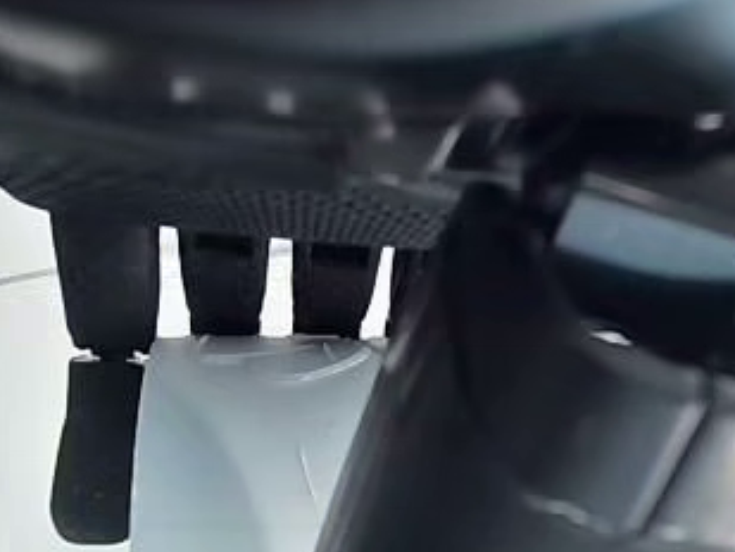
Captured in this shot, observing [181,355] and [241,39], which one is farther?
[181,355]

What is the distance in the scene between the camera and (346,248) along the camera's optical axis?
0.135 metres

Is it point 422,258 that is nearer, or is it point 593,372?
point 593,372

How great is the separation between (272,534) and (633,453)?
0.066 metres

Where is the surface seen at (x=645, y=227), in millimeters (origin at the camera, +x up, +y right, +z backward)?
(3, 20, -54)

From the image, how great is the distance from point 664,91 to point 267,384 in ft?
0.248

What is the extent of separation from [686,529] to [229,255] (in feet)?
0.324

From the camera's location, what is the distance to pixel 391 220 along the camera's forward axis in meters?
0.108

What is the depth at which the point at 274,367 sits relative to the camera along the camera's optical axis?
117 millimetres

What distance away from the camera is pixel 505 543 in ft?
0.162

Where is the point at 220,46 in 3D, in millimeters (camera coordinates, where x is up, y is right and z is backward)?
(14, -9, -48)

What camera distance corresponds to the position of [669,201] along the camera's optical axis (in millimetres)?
53

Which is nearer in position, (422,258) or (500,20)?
(500,20)

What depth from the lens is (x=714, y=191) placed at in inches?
2.15

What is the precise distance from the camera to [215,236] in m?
0.131

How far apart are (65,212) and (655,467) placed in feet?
0.317

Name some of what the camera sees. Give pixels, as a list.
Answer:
- cup (231,524)

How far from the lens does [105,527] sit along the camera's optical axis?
13.5 centimetres
